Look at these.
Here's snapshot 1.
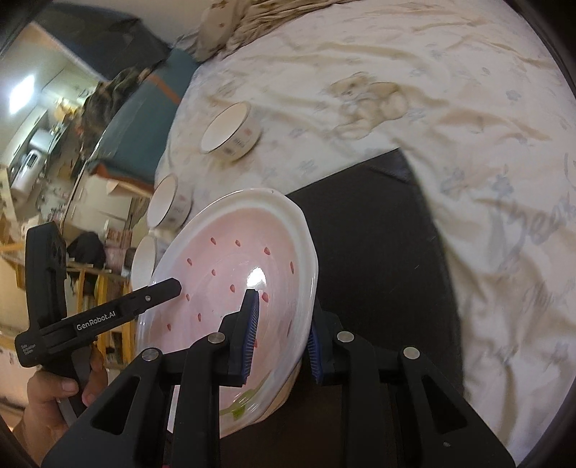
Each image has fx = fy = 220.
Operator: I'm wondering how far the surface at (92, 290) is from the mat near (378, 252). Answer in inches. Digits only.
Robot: 92.1
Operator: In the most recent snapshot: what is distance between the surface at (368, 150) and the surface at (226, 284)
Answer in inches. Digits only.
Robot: 7.8
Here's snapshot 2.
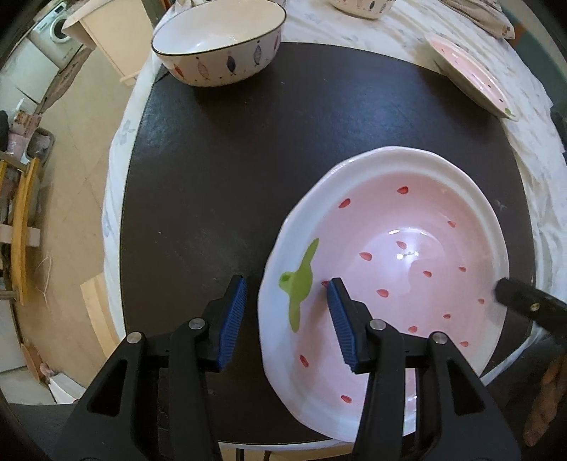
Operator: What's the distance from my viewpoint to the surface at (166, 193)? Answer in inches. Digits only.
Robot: 5.6
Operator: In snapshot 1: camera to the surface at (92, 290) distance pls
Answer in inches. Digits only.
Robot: 59.6
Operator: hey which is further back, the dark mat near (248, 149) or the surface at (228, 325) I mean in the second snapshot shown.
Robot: dark mat near (248, 149)
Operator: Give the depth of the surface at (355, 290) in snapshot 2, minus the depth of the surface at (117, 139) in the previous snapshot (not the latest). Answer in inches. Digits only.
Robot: -12.0
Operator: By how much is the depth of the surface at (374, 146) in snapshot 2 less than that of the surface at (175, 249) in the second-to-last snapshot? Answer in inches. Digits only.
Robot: 1.4
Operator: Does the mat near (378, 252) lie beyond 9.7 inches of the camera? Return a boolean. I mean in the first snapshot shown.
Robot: false
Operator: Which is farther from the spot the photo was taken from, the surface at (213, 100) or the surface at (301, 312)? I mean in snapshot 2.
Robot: surface at (213, 100)
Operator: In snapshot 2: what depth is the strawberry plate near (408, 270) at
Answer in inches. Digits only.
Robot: 5.1
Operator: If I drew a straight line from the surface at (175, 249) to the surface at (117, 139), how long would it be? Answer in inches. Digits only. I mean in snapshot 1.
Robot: 19.6
